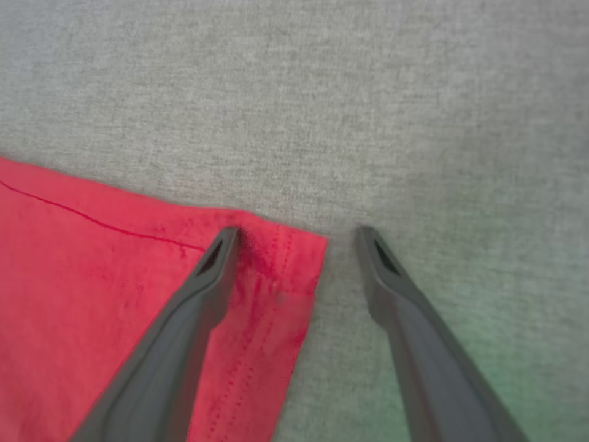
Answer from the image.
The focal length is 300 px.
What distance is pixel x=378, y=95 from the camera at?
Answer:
roughly 99 millimetres
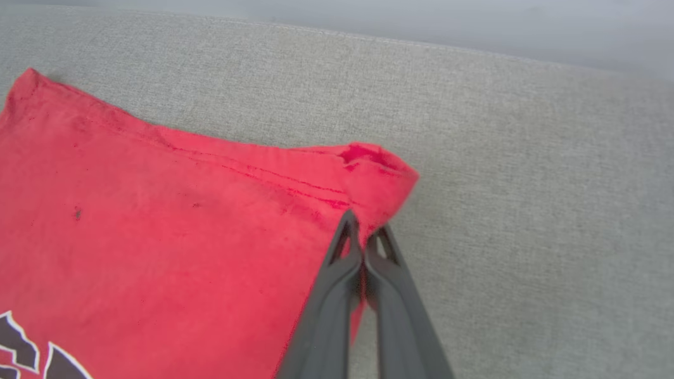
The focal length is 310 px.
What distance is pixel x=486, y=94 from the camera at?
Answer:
roughly 243 millimetres
